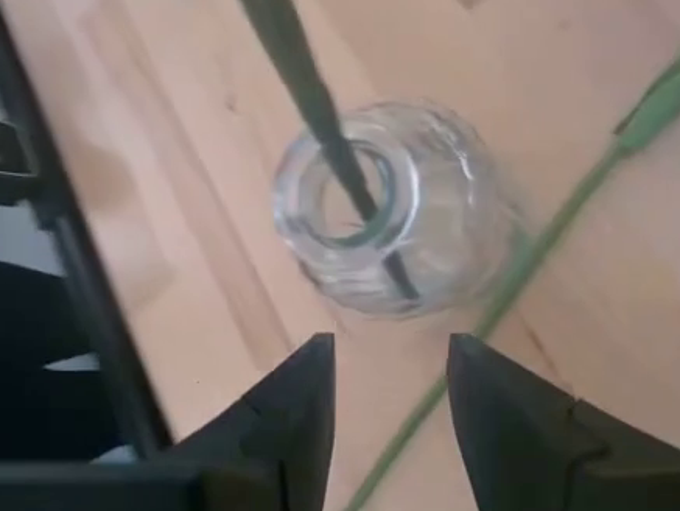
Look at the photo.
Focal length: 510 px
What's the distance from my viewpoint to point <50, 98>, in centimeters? 30.3 cm
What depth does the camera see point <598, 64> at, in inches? 6.8 in
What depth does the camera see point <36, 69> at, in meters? 0.311 m
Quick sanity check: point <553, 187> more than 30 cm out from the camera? no
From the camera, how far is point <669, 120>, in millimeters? 163 mm
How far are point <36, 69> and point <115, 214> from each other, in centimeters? 11.8 cm
